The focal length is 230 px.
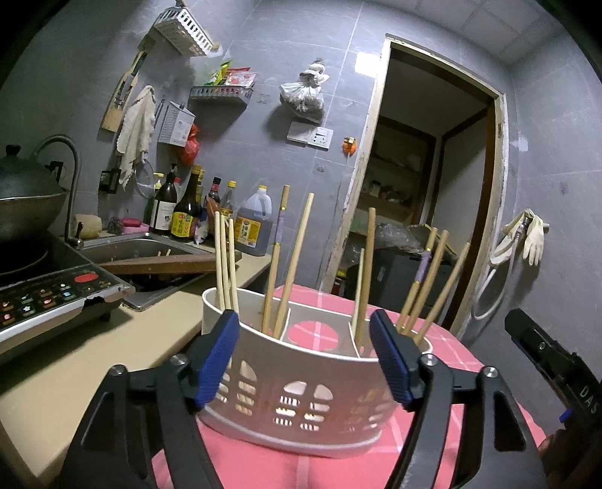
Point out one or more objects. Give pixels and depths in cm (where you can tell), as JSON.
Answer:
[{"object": "induction cooker", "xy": [49, 297]}, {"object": "pink checked cloth", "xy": [263, 466]}, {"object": "white utensil holder", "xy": [301, 380], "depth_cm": 13.4}, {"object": "sink", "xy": [151, 252]}, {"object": "wok", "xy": [26, 199]}, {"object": "beige counter", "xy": [113, 346], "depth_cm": 18.7}]

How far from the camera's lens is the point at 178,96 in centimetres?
66.4

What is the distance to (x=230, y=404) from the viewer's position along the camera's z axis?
150 mm

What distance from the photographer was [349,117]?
80.9 cm

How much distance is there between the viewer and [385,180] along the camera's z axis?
2.072 m

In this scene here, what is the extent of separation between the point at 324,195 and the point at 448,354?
689mm

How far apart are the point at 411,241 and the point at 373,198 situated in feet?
2.908

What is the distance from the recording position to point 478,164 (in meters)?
1.179

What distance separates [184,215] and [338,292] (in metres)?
1.476

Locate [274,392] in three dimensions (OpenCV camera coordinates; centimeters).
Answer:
(-1.9, 9.6, 13.9)

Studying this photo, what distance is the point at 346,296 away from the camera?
1.890 m

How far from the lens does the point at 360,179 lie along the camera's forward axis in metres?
0.866

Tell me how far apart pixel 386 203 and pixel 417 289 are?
210.0cm

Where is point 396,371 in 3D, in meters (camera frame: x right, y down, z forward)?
(0.037, 0.046, 0.076)

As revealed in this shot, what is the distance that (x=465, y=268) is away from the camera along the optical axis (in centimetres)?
97.0

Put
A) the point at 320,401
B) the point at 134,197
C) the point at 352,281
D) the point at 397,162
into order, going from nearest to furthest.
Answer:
the point at 320,401
the point at 134,197
the point at 352,281
the point at 397,162

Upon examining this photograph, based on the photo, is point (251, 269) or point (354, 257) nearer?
point (251, 269)

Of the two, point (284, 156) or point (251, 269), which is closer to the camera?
point (251, 269)
